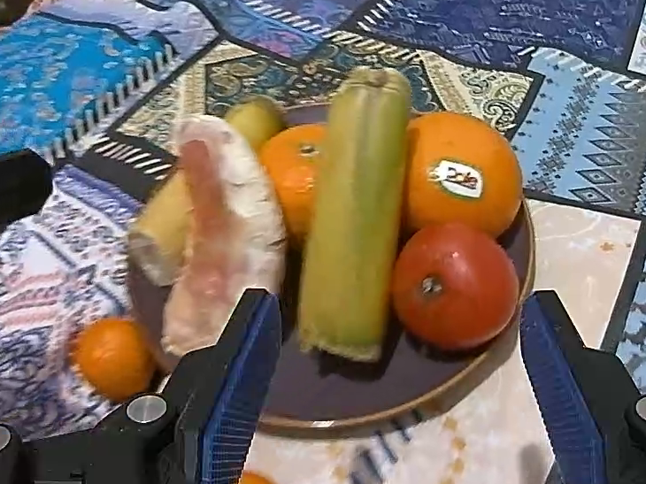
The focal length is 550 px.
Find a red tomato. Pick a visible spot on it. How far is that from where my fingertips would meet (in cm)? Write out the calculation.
Where the fingertips would meet: pixel (400, 322), depth ≈ 12.9 cm
Red tomato: pixel (454, 281), depth ≈ 19.2 cm
Ahead = object depth - fingertip depth = 19.2 - 12.9 = 6.3 cm
Right of the fingertips ≈ 2.0 cm
Down from the fingertips ≈ 0.3 cm
Distance = √(ahead² + right² + down²) = √(6.3² + 2.0² + 0.3²) = 6.6 cm
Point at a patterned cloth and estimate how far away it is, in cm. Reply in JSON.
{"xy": [601, 30], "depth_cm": 38.9}
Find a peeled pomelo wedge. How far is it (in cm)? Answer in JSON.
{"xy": [233, 254], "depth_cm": 21.4}
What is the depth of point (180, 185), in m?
0.240
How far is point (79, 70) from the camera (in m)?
0.371
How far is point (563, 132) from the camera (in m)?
0.327
